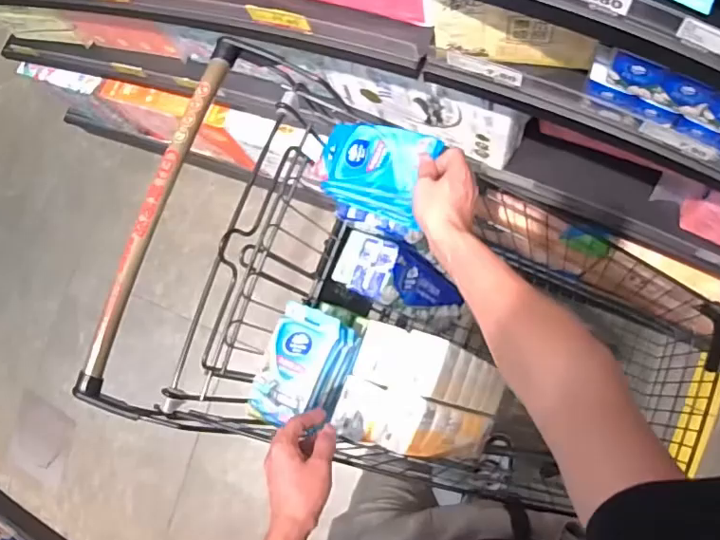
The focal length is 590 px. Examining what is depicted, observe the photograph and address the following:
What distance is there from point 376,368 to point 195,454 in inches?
38.91

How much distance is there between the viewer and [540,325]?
1.399 ft

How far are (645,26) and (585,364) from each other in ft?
1.000

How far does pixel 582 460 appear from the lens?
1.084 ft

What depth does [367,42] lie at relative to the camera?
69.6 cm

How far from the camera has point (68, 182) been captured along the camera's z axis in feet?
5.614

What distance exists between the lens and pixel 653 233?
0.894 m

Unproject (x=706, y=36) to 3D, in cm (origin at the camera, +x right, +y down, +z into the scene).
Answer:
(28.7, -20.7, 40.4)

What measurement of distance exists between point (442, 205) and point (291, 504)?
0.324 meters

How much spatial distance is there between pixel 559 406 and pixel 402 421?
0.340 meters

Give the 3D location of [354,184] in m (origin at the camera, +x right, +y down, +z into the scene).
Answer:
(-0.007, -0.102, 0.692)

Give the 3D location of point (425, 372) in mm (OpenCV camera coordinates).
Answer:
(78, 123, 690)

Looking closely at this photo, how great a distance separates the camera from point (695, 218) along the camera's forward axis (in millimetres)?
838

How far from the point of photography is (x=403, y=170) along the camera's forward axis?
0.650m

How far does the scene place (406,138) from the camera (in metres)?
0.665

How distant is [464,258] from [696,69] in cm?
29.1

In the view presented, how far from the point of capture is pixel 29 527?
148.5 centimetres
